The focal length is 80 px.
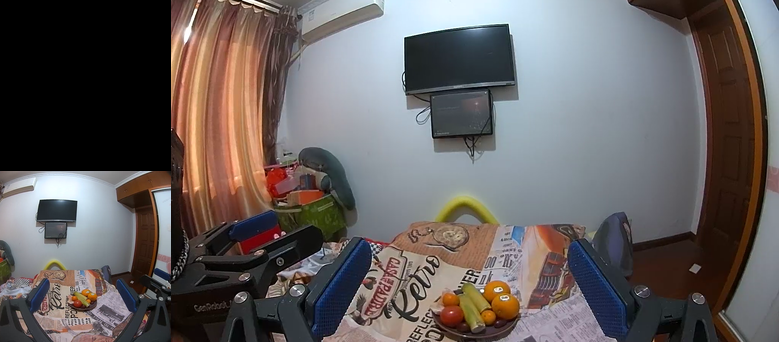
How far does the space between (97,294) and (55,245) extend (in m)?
1.153

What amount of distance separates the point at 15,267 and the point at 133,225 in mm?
3137

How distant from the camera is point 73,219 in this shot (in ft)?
4.387

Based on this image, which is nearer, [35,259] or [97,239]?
[35,259]

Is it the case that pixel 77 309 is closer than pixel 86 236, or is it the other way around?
pixel 77 309

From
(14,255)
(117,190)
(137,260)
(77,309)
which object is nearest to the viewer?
(77,309)

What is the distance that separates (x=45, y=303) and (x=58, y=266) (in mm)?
1114

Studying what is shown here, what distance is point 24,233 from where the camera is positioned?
1128 millimetres

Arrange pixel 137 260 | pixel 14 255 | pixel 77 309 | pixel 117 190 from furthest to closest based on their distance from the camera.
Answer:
pixel 137 260
pixel 117 190
pixel 14 255
pixel 77 309

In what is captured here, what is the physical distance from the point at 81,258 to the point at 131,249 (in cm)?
153.7

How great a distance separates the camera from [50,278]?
25.95 inches

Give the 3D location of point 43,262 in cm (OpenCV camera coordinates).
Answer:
(-77.8, 11.6, 137.9)

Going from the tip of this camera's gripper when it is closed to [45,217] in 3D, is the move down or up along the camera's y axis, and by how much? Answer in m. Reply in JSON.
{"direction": "up", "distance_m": 0.702}

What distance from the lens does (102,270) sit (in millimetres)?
1687

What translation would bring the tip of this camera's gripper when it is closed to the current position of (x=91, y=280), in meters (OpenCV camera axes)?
(0.063, 0.190, 0.588)

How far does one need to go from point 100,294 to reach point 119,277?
1.677 meters

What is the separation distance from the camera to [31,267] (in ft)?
4.256

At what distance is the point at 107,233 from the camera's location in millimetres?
1693

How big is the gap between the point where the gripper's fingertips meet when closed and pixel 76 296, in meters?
0.390

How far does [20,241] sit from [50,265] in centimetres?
77.2

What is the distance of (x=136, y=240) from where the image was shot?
193.1 centimetres

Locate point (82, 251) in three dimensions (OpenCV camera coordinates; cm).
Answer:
(-4.8, -9.7, 159.6)

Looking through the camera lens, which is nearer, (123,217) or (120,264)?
(123,217)

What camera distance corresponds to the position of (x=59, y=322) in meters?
0.287

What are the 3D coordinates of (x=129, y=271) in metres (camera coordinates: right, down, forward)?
(1.378, 0.475, 2.213)

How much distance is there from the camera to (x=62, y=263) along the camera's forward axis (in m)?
1.505

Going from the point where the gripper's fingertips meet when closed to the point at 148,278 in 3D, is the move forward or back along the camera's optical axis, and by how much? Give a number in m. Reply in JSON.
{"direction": "back", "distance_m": 0.034}
